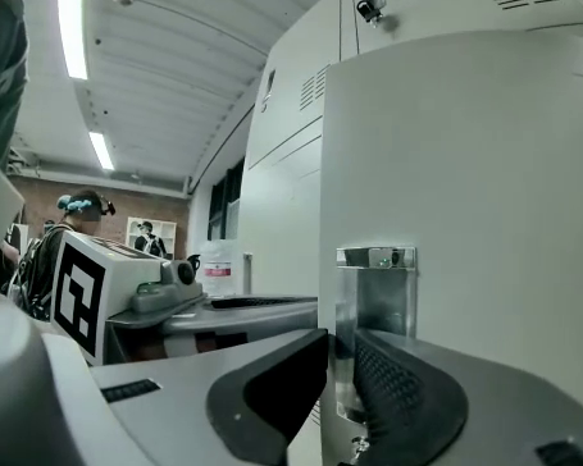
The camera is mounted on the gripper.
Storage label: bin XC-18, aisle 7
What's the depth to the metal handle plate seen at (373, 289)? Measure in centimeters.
9.9

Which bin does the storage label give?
The storage label gives bin XC-18.

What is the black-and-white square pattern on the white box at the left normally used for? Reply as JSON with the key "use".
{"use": "letting a camera track position and orientation"}

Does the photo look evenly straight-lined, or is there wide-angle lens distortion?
Wide-angle lens distortion

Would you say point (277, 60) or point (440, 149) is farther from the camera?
point (277, 60)

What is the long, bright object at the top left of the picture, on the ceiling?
A strip light

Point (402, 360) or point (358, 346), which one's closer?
point (402, 360)

